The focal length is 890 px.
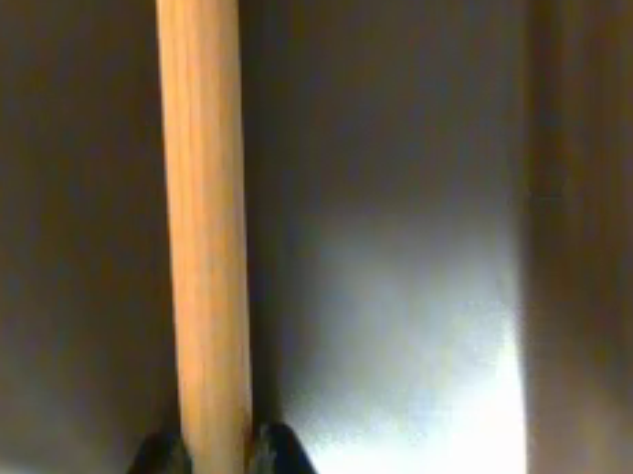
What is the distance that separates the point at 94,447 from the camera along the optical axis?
96mm

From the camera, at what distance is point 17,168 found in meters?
0.085

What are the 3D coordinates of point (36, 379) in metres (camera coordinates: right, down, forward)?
(-0.029, 0.015, 0.092)

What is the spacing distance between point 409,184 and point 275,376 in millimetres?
25

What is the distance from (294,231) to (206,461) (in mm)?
26

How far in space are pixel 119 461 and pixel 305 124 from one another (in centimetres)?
4.2

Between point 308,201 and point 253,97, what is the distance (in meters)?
0.012

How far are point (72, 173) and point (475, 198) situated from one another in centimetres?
4.1

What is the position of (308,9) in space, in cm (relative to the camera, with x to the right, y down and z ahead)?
(-0.1, -2.2, 8.6)

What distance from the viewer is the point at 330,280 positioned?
93 millimetres

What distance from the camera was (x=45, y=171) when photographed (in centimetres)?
8.5

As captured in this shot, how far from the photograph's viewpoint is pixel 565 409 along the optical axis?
106 millimetres

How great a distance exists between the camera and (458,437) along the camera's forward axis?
0.329ft

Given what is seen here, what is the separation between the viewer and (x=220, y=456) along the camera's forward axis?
0.310ft

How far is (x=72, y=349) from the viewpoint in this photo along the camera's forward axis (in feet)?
0.301

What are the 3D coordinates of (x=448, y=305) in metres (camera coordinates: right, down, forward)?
(0.013, 0.007, 0.095)

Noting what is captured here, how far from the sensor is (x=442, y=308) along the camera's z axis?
0.095 metres
